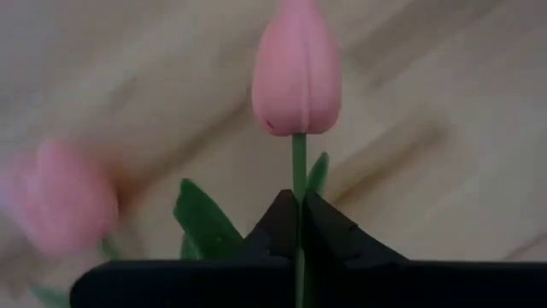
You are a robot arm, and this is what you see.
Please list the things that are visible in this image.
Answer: Two pink tulips, black gripper, streaked surface
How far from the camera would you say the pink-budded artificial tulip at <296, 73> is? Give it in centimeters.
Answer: It's 8.3 centimetres away.
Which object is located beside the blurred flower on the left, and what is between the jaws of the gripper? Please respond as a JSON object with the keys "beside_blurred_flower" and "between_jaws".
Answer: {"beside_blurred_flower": "another pink tulip", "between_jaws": "green stem"}
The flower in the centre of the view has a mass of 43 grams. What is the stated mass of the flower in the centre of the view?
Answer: 43 grams
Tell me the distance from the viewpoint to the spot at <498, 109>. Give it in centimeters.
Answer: 14.5 centimetres, roughly.
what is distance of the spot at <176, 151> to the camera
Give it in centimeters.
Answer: The depth is 14.0 centimetres.
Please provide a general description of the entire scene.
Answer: A black gripper at the bottom of the view is positioned at the green stem of a pink tulip. A second pink tulip appears blurred on the left. Behind them is a pale surface with brownish streaks.
